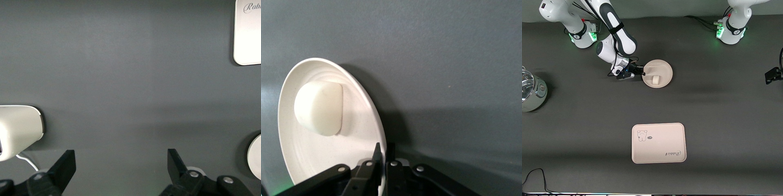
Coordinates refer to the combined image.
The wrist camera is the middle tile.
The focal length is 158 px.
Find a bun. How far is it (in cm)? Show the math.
Location: (319, 107)
Endpoints: (317, 133), (319, 81)
Size in the image = √((319 - 317)² + (133 - 81)²) = 52 px
Physical size ≈ 5.7 cm
Depth = focal length · physical size / size in the image = 158 · 5.7 / 52 = 17.3 cm
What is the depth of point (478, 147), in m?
0.12
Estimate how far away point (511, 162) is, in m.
0.11
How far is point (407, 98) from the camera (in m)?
0.15
